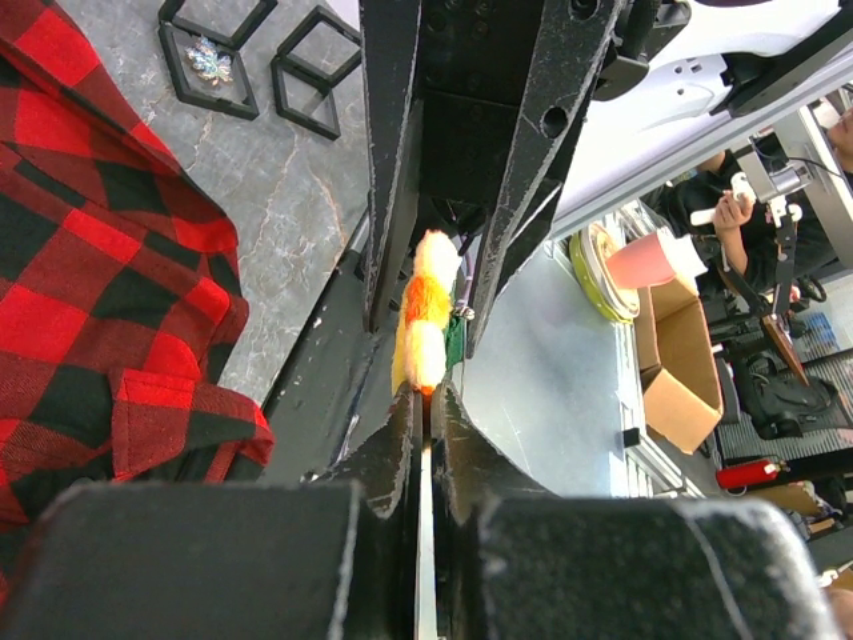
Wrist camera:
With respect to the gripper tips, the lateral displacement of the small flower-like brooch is eighteen centimetres to the left.
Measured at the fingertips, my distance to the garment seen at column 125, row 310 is twenty-four centimetres.
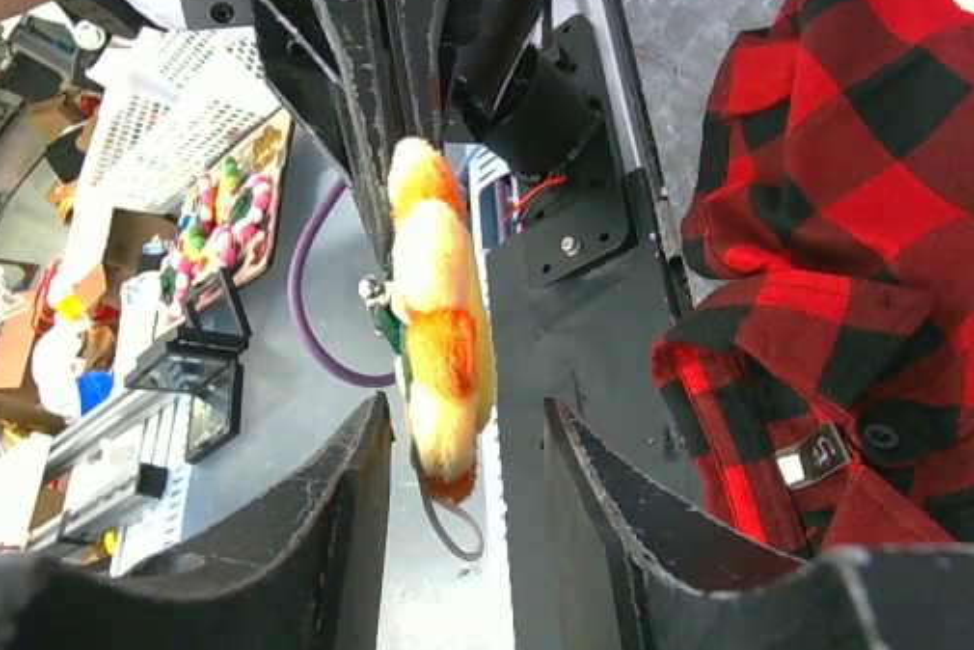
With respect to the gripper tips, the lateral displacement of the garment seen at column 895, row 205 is seventeen centimetres to the right.
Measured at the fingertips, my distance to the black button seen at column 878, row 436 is nineteen centimetres.
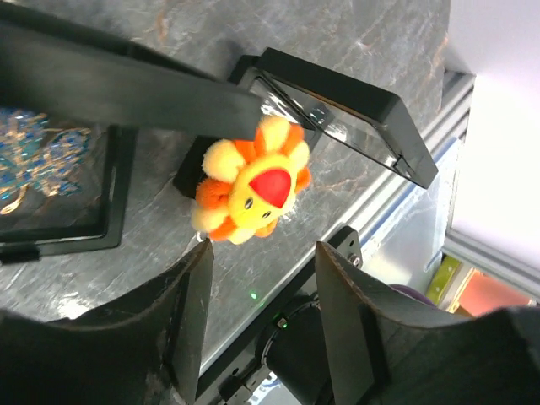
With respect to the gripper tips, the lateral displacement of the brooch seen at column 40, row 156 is seven centimetres to the left.
